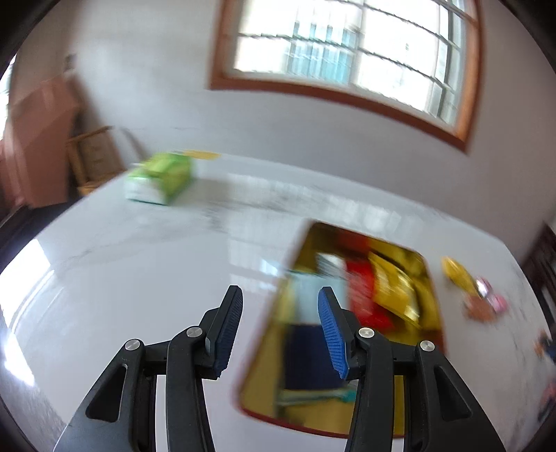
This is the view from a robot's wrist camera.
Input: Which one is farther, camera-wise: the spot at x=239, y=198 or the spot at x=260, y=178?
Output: the spot at x=260, y=178
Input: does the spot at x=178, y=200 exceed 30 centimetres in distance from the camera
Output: yep
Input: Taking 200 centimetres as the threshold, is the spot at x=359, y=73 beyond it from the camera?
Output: nope
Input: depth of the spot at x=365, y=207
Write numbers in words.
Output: forty-five centimetres
